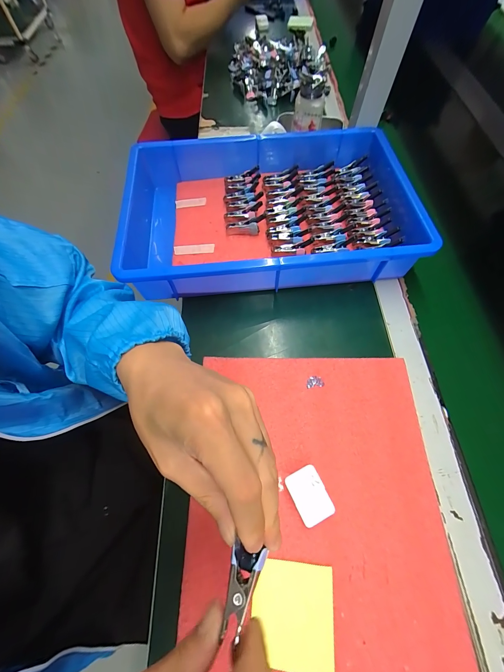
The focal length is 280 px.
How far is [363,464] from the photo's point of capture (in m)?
0.315

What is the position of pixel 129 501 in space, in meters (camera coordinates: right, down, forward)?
(-0.173, 0.234, 0.391)

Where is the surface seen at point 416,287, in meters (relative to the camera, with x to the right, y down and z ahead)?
(0.334, -0.098, 0.561)

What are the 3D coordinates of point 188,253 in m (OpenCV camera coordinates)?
(-0.102, -0.132, 0.445)

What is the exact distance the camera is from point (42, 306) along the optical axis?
0.874 ft

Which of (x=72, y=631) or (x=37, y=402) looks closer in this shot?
(x=37, y=402)

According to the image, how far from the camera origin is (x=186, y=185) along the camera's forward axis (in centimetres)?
51.9

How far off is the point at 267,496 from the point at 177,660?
0.325 ft

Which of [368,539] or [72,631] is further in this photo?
[72,631]

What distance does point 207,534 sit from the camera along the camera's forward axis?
0.960ft

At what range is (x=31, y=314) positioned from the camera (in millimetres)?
257

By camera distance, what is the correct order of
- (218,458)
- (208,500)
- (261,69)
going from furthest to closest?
1. (261,69)
2. (208,500)
3. (218,458)

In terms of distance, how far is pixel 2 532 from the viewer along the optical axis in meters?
0.235

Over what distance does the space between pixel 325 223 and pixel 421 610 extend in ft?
1.586

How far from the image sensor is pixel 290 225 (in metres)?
0.448

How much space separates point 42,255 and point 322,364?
338 mm

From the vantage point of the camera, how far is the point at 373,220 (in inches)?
17.74

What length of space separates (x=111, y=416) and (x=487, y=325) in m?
0.736

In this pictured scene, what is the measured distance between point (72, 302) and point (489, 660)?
52.1 centimetres

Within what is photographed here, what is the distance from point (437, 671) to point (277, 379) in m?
0.292

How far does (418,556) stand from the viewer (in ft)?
0.903

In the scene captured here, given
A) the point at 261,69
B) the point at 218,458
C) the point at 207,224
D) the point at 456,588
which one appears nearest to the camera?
the point at 218,458

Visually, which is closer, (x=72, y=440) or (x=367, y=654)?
(x=367, y=654)
